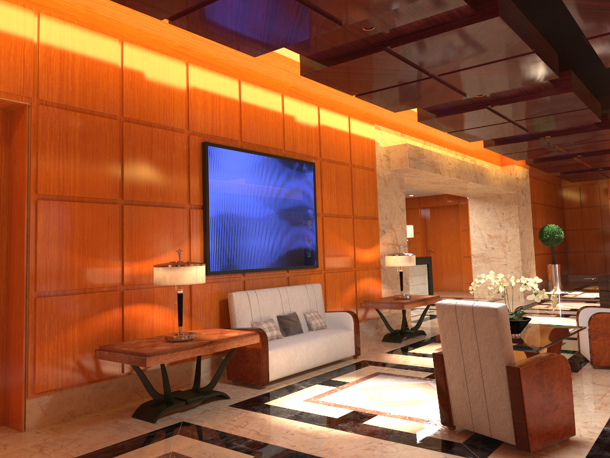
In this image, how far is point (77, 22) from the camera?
477 centimetres

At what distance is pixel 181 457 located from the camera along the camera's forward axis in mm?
3524

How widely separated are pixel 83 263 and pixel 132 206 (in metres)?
0.72

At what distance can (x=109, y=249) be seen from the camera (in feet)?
15.8

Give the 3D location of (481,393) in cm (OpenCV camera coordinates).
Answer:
(119, 126, 358)

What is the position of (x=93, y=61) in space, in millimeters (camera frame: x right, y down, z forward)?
(-1938, -1345, 4843)

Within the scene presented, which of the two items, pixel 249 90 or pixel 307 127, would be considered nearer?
pixel 249 90

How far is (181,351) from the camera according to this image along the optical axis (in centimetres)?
429

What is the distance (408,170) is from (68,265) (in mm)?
6329

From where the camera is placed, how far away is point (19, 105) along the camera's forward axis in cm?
439

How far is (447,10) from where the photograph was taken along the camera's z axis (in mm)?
4555

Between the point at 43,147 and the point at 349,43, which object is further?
the point at 349,43

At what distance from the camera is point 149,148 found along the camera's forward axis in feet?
17.2

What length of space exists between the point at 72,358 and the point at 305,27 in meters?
3.46

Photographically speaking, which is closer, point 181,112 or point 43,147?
point 43,147

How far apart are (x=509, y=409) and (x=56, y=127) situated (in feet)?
13.5

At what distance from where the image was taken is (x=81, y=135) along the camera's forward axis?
4.69 meters

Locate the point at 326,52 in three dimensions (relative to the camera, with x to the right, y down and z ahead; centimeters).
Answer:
(22, -159, 541)

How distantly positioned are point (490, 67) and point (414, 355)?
3.57 metres

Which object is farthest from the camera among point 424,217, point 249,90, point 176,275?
point 424,217

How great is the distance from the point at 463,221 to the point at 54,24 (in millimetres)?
13600

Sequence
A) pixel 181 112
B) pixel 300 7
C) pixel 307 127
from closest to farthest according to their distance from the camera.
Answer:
pixel 300 7, pixel 181 112, pixel 307 127

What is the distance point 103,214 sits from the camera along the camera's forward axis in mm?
4798
